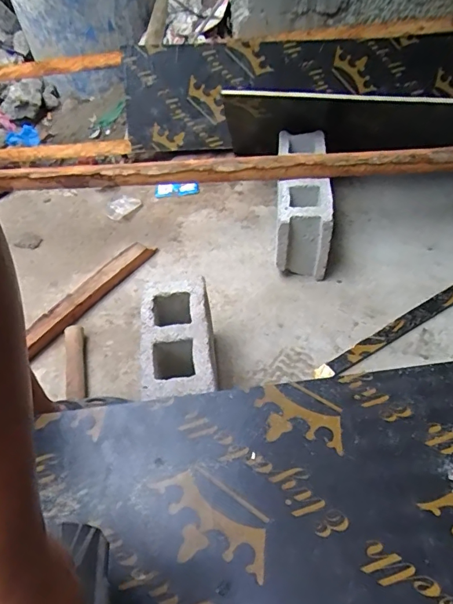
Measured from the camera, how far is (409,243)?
1177mm

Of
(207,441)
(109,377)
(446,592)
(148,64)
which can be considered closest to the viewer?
(446,592)

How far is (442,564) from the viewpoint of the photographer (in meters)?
0.475

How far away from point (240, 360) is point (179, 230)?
19.47 inches

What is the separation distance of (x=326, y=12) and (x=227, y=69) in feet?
1.215

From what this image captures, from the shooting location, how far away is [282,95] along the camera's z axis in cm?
110.0

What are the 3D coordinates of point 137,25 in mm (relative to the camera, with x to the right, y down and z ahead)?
(-322, -999, 1615)

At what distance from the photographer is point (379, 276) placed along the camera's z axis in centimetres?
112.5

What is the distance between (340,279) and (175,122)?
2.512 feet

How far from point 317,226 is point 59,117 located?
1260 millimetres

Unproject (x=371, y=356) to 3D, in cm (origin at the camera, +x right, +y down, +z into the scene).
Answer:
(30.9, 11.5, 95.1)

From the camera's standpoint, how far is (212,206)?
4.512 feet

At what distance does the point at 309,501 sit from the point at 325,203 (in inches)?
25.92

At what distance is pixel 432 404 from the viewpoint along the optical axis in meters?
0.607

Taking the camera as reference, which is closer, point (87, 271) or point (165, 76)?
point (87, 271)

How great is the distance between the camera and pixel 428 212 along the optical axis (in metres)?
1.229

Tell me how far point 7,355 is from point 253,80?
4.434ft

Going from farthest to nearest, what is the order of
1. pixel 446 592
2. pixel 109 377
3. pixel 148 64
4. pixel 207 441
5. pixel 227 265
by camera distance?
pixel 148 64 > pixel 227 265 > pixel 109 377 > pixel 207 441 > pixel 446 592

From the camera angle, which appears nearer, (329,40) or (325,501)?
(325,501)

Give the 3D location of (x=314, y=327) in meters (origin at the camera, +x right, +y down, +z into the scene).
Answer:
(0.200, 0.057, 1.014)

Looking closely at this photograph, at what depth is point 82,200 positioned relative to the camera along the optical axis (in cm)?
143.1

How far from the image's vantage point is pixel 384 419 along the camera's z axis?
0.598 m

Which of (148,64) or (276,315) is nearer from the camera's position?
(276,315)
